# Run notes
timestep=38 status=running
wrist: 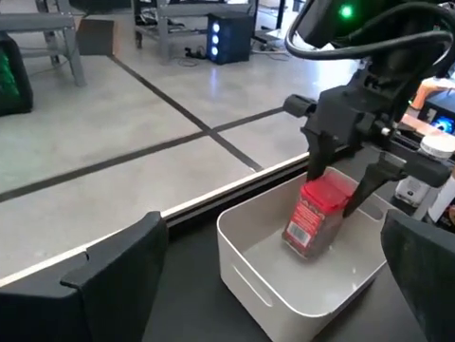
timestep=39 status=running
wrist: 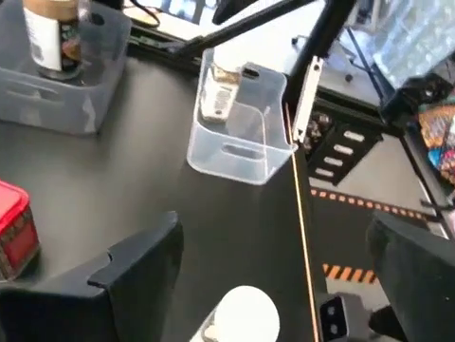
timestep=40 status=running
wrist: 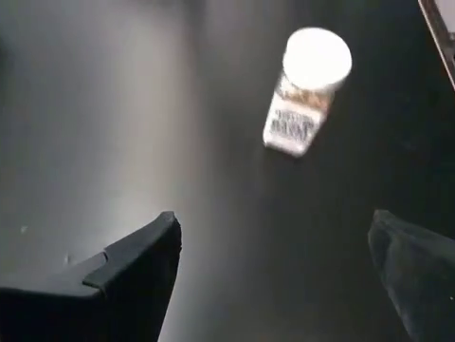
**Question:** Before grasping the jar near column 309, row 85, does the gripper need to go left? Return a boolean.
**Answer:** False

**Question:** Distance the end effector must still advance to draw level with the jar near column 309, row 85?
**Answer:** 11.7cm.

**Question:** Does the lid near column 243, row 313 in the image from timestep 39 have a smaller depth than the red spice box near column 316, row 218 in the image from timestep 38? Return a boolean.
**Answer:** True

